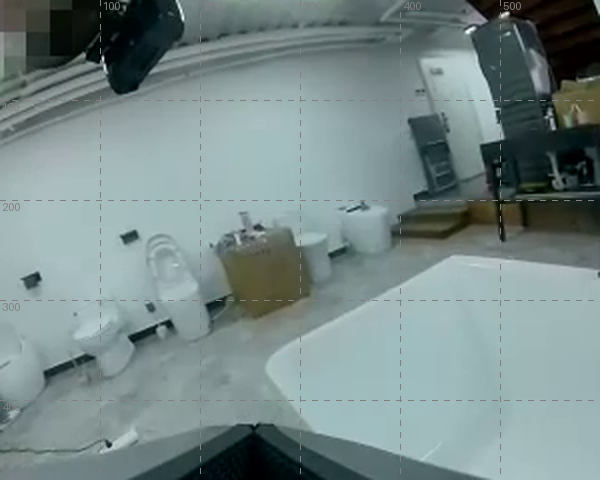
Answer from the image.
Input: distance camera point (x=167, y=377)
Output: 6.0 ft
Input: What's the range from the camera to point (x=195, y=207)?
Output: 9.7 ft
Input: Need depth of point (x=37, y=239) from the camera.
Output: 7.5 ft
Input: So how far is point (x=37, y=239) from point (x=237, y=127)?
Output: 7.7 ft
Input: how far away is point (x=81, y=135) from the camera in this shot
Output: 8.1 ft
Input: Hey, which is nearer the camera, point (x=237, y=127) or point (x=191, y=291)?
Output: point (x=191, y=291)
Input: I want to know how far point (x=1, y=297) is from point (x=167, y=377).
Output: 6.9 ft
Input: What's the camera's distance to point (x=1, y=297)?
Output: 6.9 ft
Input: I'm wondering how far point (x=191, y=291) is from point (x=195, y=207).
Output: 3.2 ft
